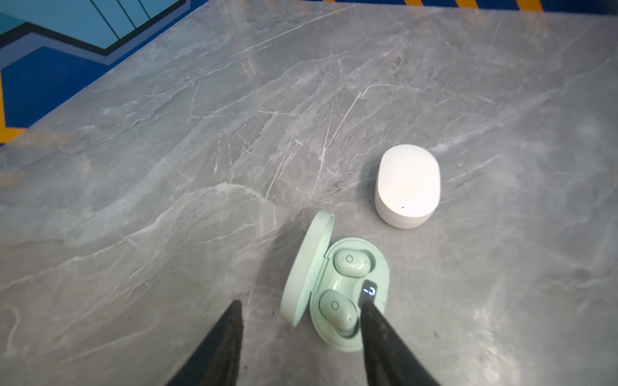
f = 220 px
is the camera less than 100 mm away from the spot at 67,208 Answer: No.
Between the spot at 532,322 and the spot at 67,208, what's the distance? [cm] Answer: About 38 cm.
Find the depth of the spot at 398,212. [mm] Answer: About 141 mm.
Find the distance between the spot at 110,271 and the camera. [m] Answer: About 0.17 m.
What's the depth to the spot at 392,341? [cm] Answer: About 7 cm.
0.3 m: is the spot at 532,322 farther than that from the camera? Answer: No.
